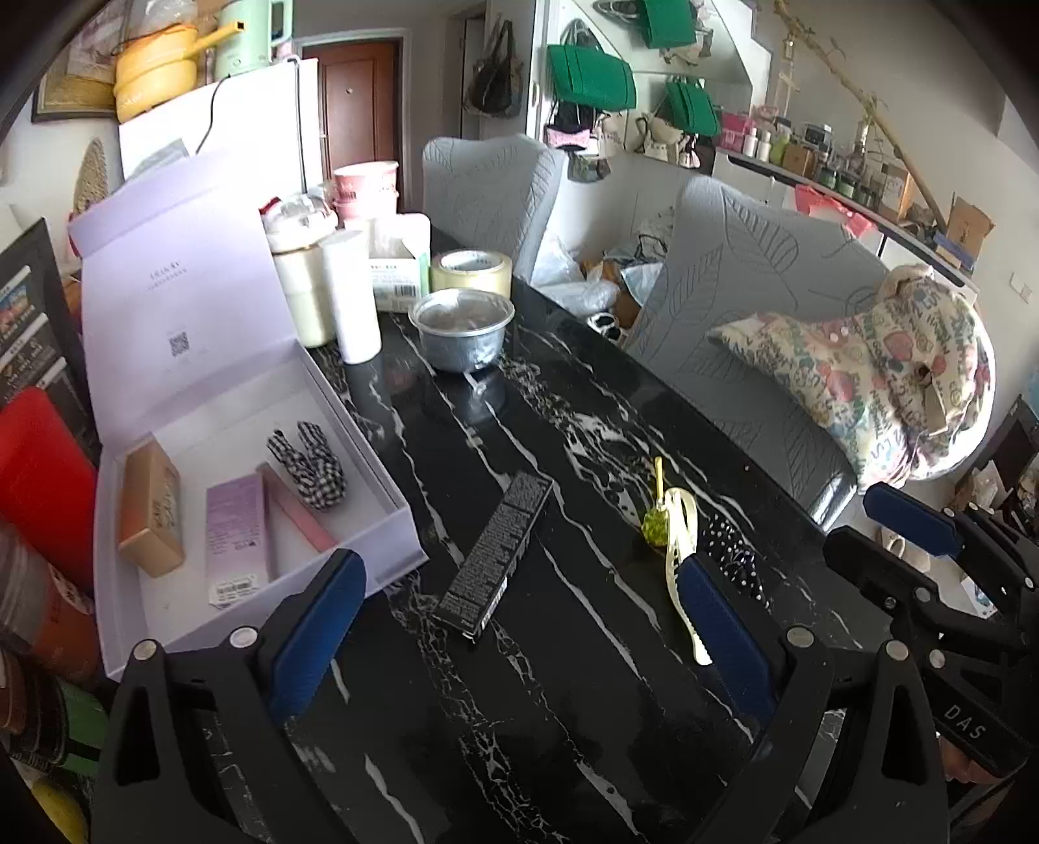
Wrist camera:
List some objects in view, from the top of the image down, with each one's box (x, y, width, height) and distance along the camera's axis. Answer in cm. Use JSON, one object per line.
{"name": "gray chair", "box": [423, 135, 143, 146], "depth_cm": 60.5}
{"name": "tan cardboard box", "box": [782, 143, 34, 34], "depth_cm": 92.3}
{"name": "gray chair", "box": [626, 177, 260, 351], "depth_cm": 43.9}
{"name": "white cylindrical bottle", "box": [320, 230, 61, 134], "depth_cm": 30.3}
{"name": "tape roll", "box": [430, 249, 82, 48], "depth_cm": 43.4}
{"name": "metal bowl", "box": [409, 288, 106, 85], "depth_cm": 40.4}
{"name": "checkered scrunchie", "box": [267, 421, 79, 89], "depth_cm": 23.6}
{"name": "pink tube", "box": [257, 462, 81, 90], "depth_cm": 24.7}
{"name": "black rectangular box", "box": [433, 472, 118, 170], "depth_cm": 20.2}
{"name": "purple small box", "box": [206, 473, 64, 136], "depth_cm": 20.4}
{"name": "black polka dot scrunchie", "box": [699, 516, 66, 86], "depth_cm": 23.0}

